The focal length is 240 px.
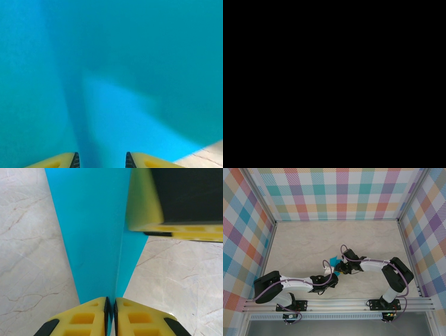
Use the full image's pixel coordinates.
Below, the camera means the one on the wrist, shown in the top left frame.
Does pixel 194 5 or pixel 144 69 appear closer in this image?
pixel 194 5

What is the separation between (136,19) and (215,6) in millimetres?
29

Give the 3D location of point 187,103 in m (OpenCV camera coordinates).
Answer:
(0.032, 0.008, 0.100)

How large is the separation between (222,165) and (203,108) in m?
0.03

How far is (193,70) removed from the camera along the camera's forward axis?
0.09 meters

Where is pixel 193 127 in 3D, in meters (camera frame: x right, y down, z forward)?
(0.035, 0.018, 0.102)

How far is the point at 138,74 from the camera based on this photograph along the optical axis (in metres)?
0.10

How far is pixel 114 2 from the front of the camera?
0.297ft

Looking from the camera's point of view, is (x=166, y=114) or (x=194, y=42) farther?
(x=166, y=114)

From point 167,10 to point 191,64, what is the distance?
0.89 inches

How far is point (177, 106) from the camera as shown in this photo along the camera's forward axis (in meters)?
0.10

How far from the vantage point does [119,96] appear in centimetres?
11.3

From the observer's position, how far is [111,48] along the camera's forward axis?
0.10m

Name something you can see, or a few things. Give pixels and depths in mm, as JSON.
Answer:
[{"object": "paper", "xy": [119, 21], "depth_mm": 95}]

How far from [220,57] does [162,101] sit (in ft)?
0.11

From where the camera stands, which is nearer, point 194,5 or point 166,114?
point 194,5

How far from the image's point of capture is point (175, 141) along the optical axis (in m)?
0.11

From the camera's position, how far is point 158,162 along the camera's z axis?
8.0cm
